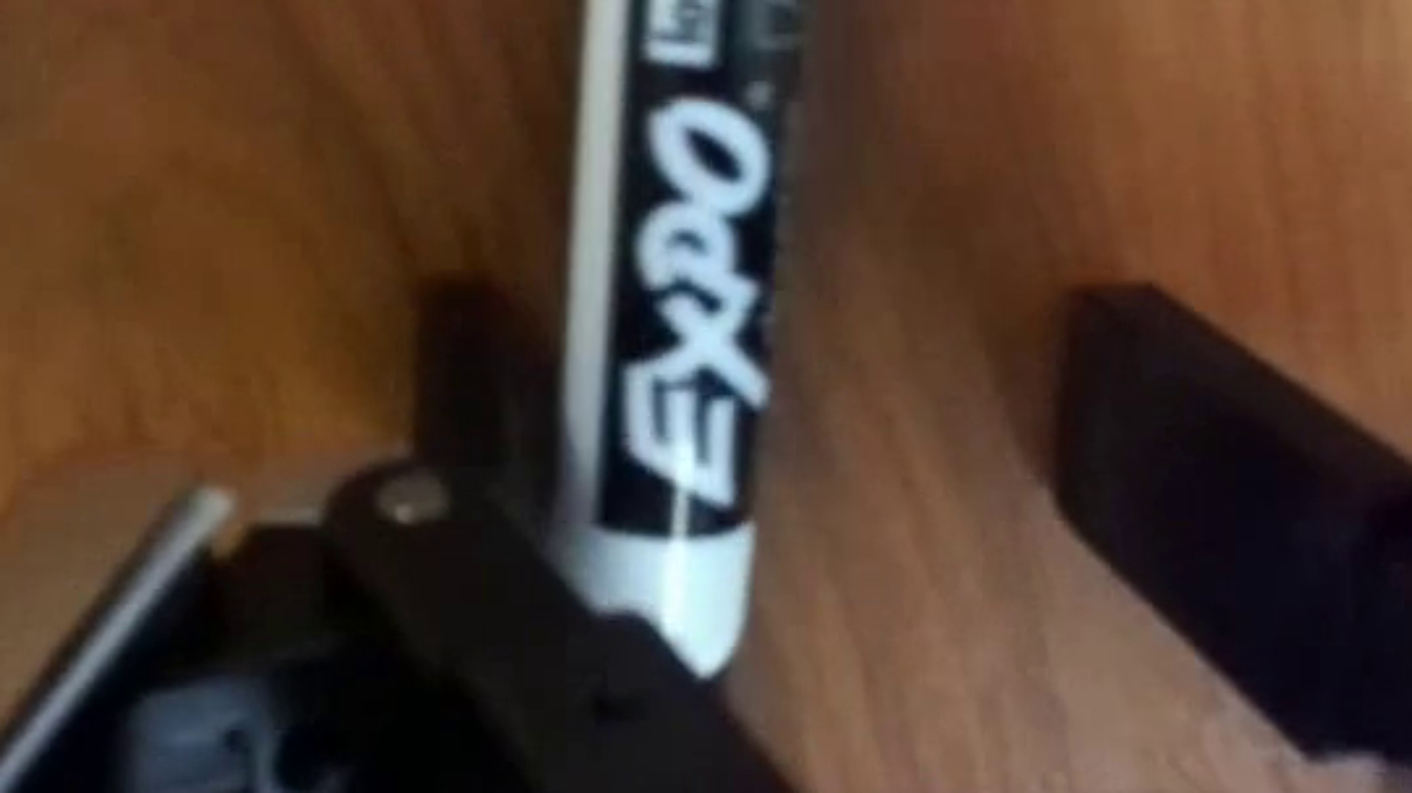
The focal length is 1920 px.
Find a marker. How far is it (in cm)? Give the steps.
Position in the image: (706, 87)
Opposite edges: (577, 85), (794, 96)
Span in the image = √((794 - 577)² + (96 - 85)²) = 217 px
Real span ≈ 1.7 cm
Depth = focal length · real span / span in the image = 1920 · 1.7 / 217 = 15.0 cm
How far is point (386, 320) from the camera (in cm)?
17.6
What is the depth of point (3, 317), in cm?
17.8
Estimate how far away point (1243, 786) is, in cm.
17.9
